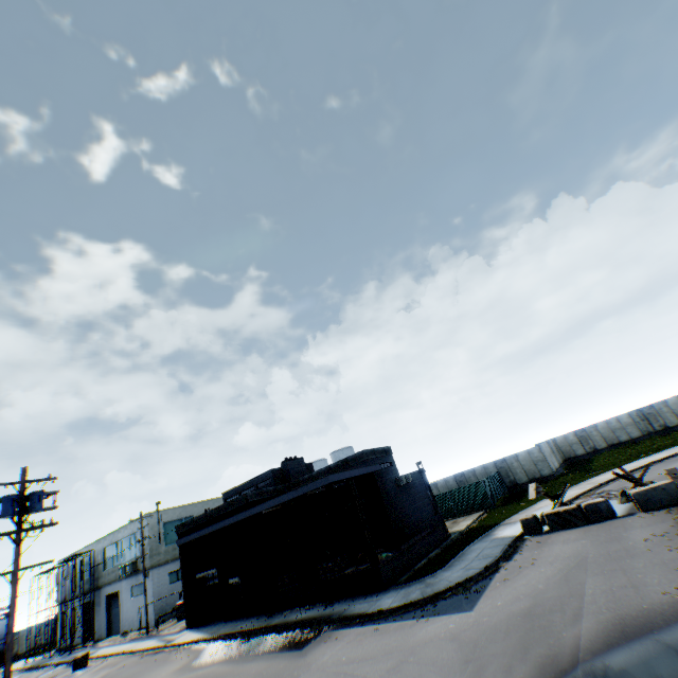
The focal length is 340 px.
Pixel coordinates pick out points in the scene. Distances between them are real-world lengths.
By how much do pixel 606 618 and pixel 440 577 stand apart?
863 centimetres

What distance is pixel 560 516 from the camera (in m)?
17.4

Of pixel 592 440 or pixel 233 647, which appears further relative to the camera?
pixel 592 440

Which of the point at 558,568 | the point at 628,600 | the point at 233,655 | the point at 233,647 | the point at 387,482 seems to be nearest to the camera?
the point at 628,600

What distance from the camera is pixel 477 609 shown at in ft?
38.3

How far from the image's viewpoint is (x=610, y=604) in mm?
9109

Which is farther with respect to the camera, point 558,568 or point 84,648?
point 84,648

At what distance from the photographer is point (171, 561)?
35.4 metres

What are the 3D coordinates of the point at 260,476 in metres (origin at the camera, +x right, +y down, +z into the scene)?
(-6.58, 11.44, 28.27)

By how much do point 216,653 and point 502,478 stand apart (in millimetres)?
30346

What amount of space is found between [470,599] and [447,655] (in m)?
3.90

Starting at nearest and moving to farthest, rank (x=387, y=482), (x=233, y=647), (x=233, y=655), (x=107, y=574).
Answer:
(x=233, y=655), (x=233, y=647), (x=387, y=482), (x=107, y=574)

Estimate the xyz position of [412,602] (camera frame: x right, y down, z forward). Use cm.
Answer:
(307, 1099, 1415)

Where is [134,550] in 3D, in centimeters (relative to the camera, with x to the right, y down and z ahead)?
(-2203, 2272, 3644)

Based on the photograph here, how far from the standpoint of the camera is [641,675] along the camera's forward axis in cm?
641

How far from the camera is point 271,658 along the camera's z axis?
14016 millimetres

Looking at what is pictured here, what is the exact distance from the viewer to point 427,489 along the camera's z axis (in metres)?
27.1

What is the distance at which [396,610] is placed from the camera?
46.5 ft

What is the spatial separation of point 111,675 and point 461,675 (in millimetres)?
24163

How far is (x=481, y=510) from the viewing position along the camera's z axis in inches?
1230

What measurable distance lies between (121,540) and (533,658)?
4503cm

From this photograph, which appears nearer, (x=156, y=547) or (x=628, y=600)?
(x=628, y=600)

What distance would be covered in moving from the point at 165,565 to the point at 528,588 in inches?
1441
